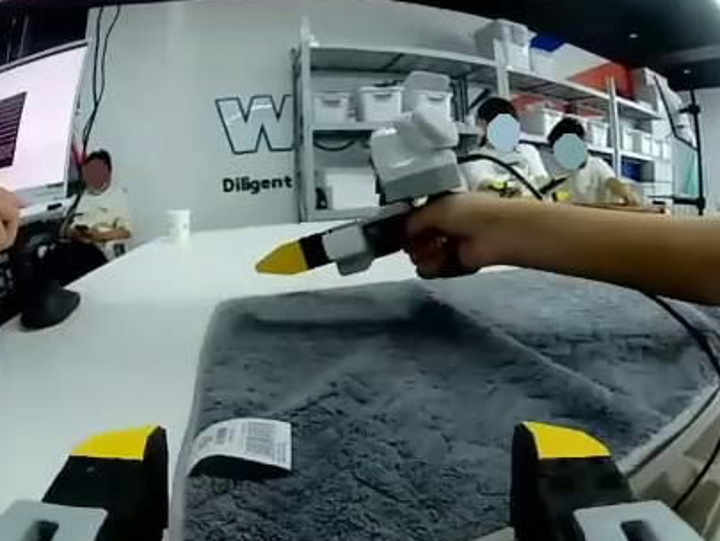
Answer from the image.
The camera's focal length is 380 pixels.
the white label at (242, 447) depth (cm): 14.0
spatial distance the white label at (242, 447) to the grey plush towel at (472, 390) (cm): 12.5
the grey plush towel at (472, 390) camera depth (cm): 19.7
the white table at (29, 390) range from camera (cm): 17.7
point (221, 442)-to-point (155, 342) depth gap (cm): 13.8
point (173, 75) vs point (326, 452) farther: point (173, 75)
